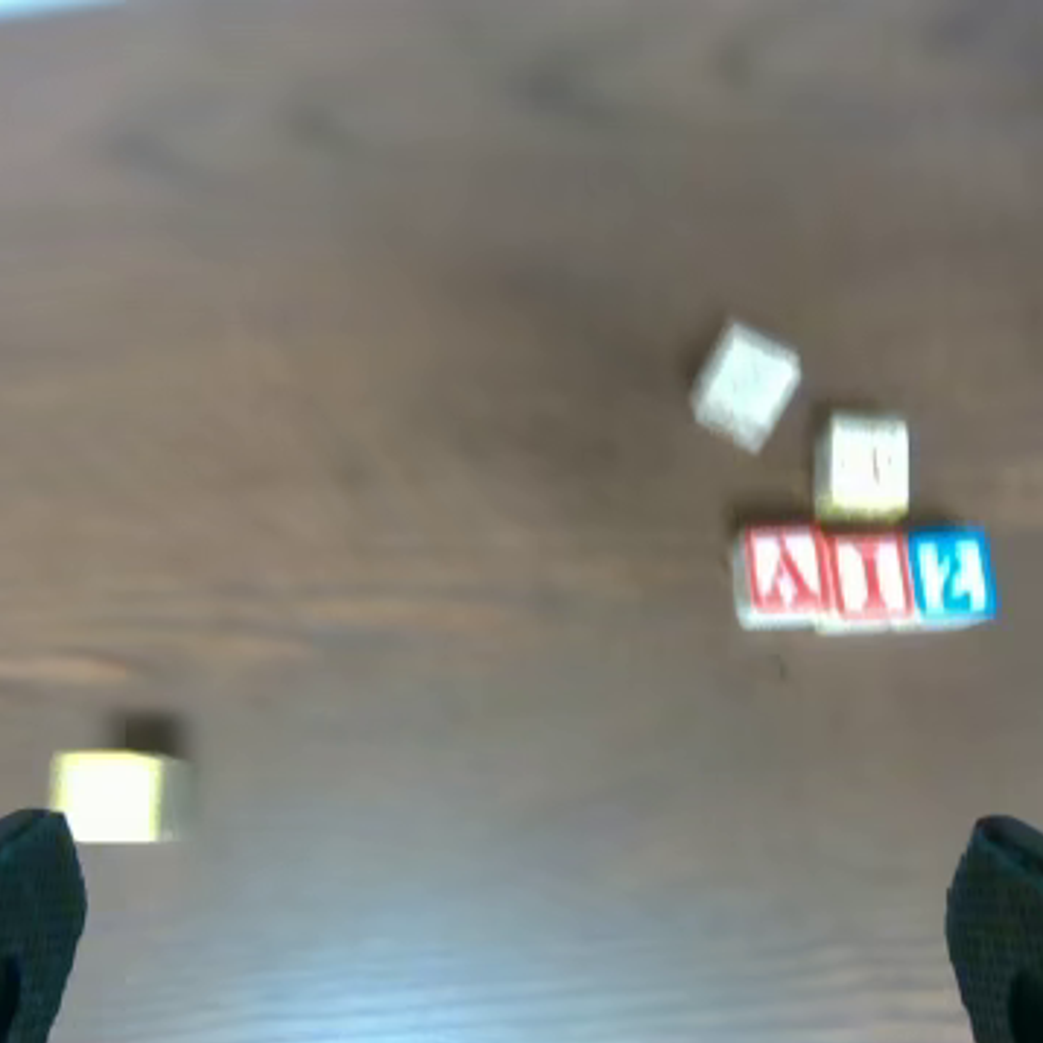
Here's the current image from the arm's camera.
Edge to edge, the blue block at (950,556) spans 3 cm.
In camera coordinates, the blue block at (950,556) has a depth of 35 cm.
